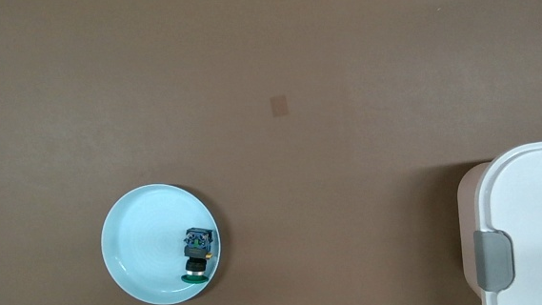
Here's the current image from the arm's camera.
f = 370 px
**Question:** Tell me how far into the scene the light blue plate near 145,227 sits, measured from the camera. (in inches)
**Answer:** 22.4 in

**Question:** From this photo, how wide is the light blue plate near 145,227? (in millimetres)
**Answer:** 185 mm

